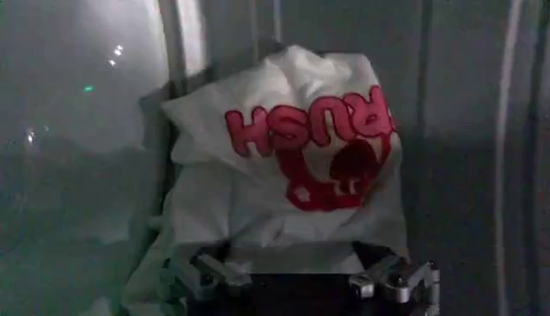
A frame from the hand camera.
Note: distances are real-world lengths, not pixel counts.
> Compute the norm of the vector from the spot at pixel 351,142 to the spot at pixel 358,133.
0.3 inches
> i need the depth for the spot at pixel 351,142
6.4 inches
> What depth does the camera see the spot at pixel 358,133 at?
6.4 inches
